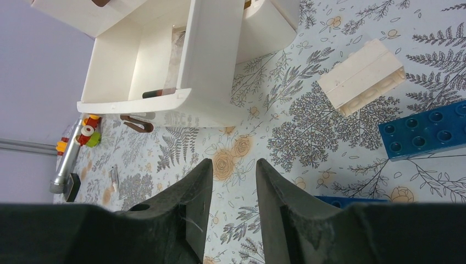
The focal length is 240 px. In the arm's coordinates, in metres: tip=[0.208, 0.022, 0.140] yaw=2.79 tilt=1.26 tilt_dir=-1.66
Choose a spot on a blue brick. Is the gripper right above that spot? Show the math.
Blue brick: pixel (429, 132)
Where the gripper would land: (317, 180)
Error right in the image ~ 0.100 m
Error up in the image ~ 0.029 m
Image right, in the arm's axes = (cos(yaw), sin(yaw)) = (cos(2.79), sin(2.79)) = (-0.939, 0.344)
Image up, in the arm's axes = (-sin(yaw), cos(yaw)) = (-0.344, -0.939)
Move = error right * image right + error up * image up = 0.100 * (-0.939, 0.344) + 0.029 * (-0.344, -0.939) = (-0.104, 0.007) m
Target = tip + move = (0.208, 0.022) + (-0.104, 0.007) = (0.104, 0.029) m
Length of the move = sqrt((-0.104)**2 + 0.007**2) = 0.104 m
Lined up (within 0.02 m)? 0.104 >= 0.02, so no
